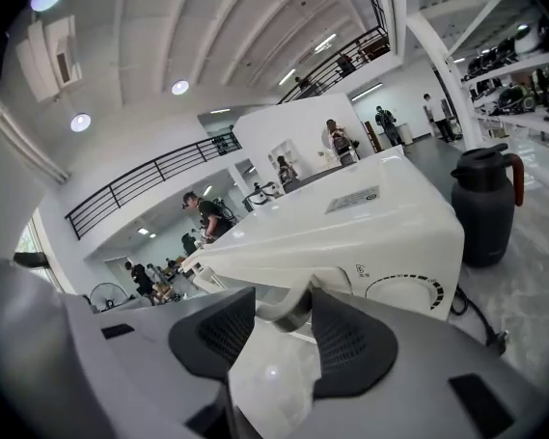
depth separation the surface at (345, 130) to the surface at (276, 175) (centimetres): 187
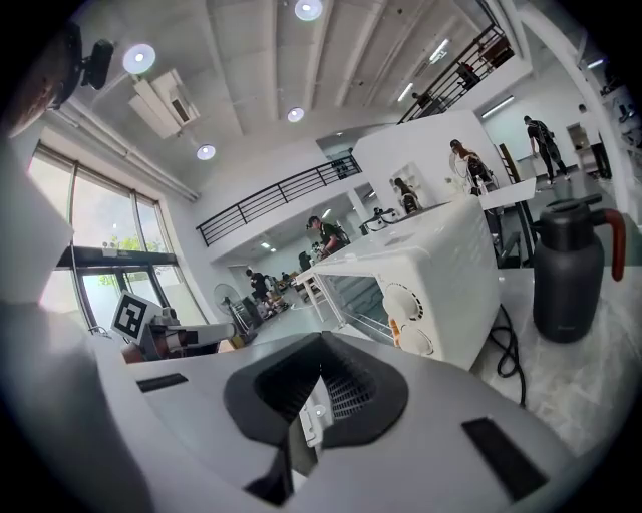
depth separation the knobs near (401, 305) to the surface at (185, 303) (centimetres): 246
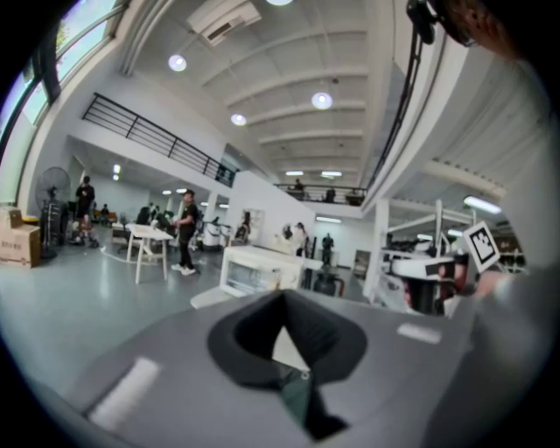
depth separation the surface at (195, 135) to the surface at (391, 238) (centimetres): 229
